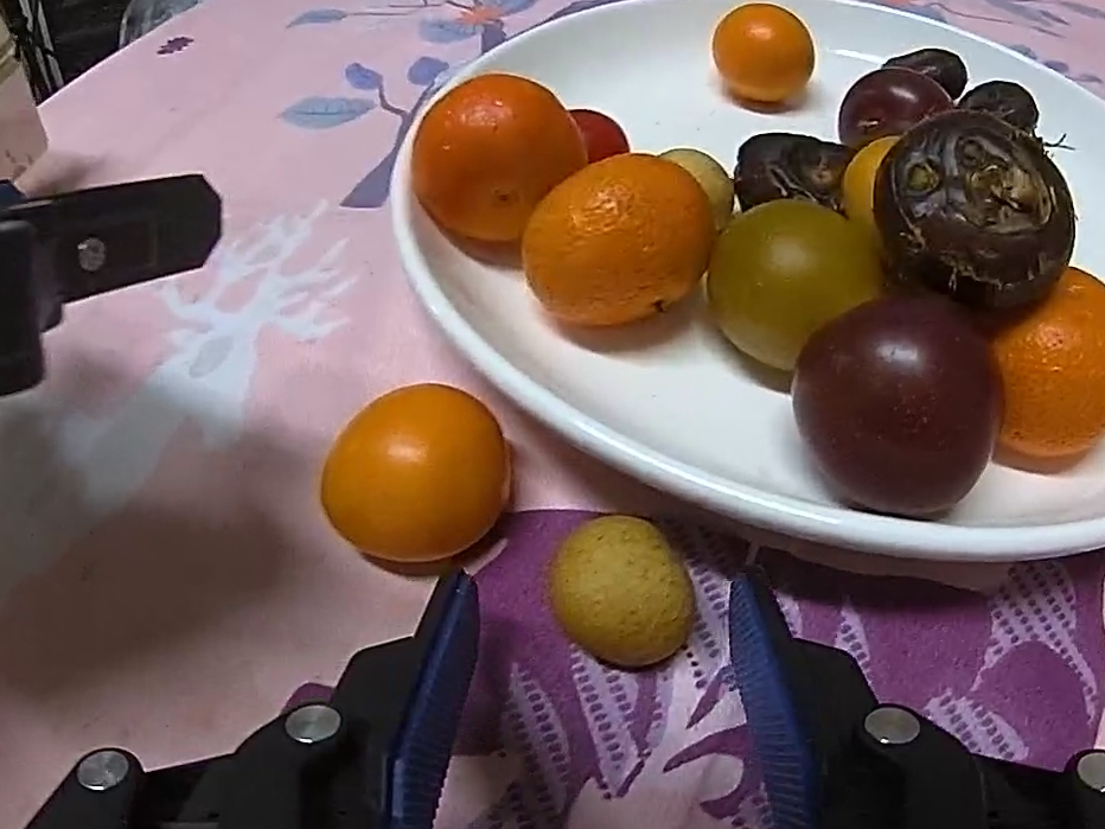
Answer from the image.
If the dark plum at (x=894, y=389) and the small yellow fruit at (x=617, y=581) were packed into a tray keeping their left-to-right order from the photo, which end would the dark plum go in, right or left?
Right
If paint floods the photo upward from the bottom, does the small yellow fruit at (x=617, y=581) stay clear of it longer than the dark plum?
No
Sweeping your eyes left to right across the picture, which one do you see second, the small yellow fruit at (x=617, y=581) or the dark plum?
The dark plum
